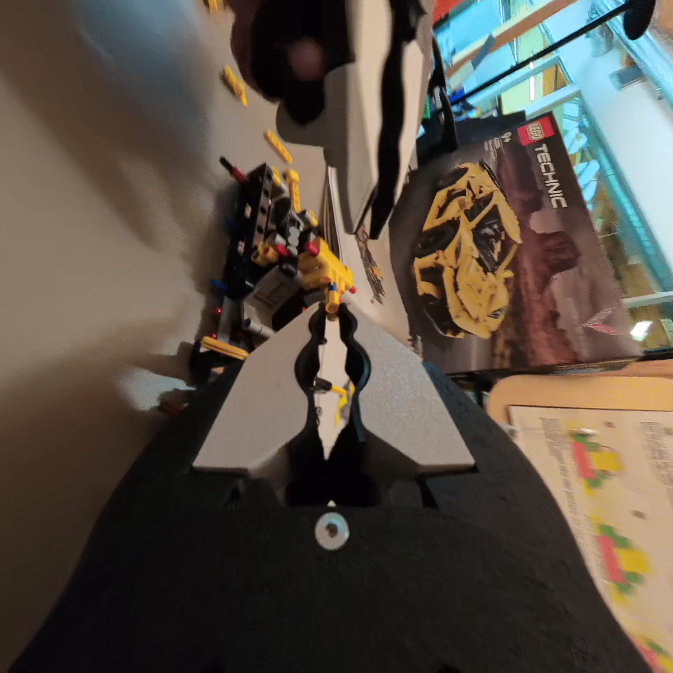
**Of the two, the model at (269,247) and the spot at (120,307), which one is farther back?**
The model at (269,247).

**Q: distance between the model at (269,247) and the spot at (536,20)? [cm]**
Roughly 601.1 cm.

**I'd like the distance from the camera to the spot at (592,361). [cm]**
Roughly 31.0 cm.

